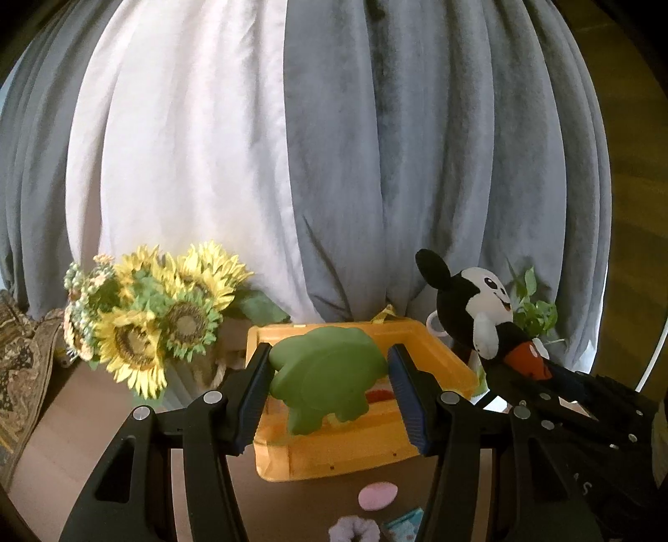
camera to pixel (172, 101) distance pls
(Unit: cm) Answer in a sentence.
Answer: The camera is separated from pixel (172, 101) by 27.3 cm.
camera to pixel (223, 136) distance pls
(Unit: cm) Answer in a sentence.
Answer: The camera is separated from pixel (223, 136) by 31.1 cm.
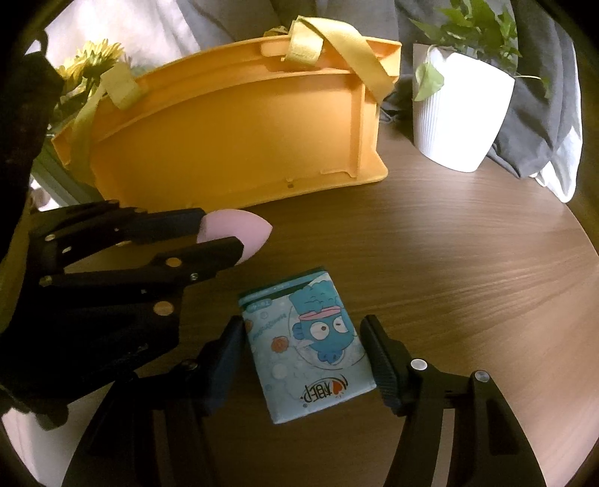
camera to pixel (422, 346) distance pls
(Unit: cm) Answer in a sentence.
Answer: The camera is separated from pixel (422, 346) by 12.1 cm.
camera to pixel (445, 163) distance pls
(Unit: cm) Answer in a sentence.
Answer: The camera is separated from pixel (445, 163) by 23.9 cm.
